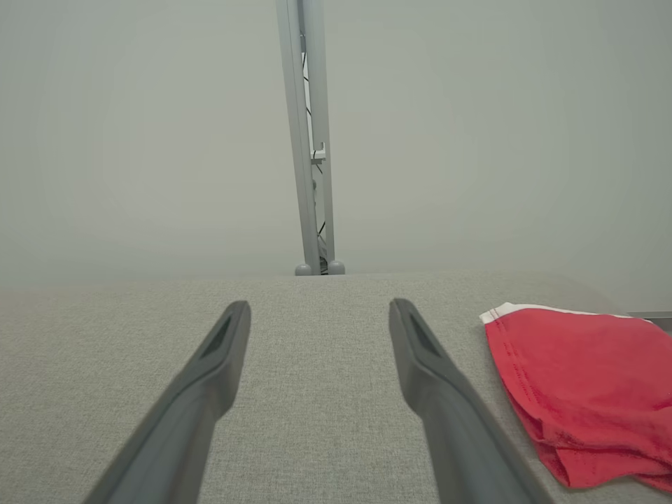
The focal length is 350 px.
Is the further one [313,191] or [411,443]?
[313,191]

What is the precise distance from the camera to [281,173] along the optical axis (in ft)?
2.331

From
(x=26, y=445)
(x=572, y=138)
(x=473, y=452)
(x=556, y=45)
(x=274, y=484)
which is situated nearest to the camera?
(x=473, y=452)

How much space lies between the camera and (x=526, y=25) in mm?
608

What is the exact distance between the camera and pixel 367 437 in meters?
0.245

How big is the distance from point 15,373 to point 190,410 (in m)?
0.393

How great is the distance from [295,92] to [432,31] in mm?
250

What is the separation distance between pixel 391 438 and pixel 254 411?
0.356ft

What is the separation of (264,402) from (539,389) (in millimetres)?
212

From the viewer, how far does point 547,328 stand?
1.001 ft

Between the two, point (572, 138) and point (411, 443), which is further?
point (572, 138)

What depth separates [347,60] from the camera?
0.631 meters

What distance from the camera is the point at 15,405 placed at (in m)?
0.275

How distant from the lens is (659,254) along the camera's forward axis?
0.793 meters

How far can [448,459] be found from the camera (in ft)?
0.207

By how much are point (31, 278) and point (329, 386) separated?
0.894 m

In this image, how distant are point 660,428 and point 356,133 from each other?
600 mm

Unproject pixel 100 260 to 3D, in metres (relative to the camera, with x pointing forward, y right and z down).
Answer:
(0.778, -0.554, 0.019)

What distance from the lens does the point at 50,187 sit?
0.704m

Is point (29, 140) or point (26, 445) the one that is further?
point (29, 140)

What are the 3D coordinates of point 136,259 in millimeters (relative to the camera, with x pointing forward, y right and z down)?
(779, -466, 16)

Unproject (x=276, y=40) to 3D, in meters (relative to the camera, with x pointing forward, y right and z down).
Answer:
(0.615, -0.103, -0.364)

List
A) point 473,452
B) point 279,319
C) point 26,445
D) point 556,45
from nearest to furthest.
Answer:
point 473,452
point 26,445
point 279,319
point 556,45
